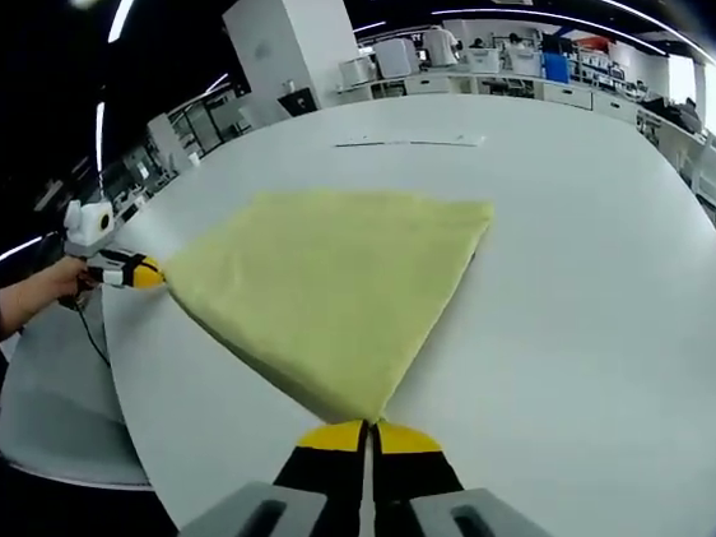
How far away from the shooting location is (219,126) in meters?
5.375

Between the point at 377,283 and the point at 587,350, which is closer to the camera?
the point at 587,350

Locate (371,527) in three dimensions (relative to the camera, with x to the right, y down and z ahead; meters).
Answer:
(0.005, 0.122, 0.083)

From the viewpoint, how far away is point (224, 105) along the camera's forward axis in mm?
4938

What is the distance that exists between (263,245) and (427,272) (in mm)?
183

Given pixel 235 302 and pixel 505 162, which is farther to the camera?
pixel 505 162

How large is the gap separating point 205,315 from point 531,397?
0.911ft

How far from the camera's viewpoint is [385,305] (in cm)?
17.4

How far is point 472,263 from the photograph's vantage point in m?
0.190

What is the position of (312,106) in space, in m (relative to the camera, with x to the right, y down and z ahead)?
(-0.459, -1.647, 2.331)

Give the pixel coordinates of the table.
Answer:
[608, 301]

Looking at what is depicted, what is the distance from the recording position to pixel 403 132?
49.4cm

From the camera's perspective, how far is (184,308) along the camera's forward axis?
26.5 centimetres

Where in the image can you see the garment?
(334, 282)

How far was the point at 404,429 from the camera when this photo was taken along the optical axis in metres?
0.091

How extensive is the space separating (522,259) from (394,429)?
16.2cm

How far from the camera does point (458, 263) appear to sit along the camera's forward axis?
18.5cm

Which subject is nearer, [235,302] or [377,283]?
[377,283]

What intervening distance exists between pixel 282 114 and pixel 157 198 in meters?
1.169
